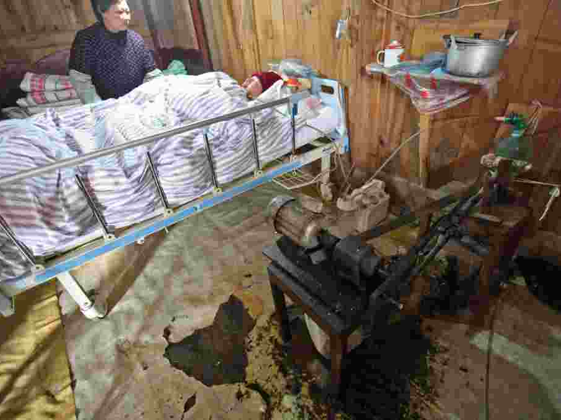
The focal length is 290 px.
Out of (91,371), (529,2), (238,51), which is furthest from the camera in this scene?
(238,51)

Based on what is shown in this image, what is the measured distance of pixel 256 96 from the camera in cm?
261

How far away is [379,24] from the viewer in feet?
7.04

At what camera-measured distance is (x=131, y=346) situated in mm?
1932

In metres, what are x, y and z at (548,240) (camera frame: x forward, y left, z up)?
(1.95, -1.89, -0.21)

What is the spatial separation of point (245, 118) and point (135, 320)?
1.64 meters

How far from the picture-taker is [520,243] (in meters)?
2.08

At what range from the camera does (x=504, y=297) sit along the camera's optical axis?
1.90m

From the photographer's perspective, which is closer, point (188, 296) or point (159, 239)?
point (188, 296)

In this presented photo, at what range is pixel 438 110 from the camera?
1.70 m

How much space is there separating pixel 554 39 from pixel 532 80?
0.70 feet

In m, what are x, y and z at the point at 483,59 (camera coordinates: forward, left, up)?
(1.46, -1.06, 0.79)

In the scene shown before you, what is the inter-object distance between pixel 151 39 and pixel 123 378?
12.0 ft

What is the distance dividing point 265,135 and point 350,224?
1.20m

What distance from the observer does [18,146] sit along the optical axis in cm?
155

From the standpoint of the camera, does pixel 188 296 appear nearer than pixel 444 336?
No

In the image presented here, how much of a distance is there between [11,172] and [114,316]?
3.87ft

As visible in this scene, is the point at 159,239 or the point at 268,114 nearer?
the point at 268,114

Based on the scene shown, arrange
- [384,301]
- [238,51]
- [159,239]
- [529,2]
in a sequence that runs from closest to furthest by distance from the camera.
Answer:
[384,301] < [529,2] < [159,239] < [238,51]

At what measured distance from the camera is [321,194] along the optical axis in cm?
307

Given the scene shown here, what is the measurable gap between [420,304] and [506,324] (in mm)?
516

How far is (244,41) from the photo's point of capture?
3.40m

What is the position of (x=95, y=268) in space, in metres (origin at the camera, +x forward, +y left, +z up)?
(2.55, 1.59, -0.50)
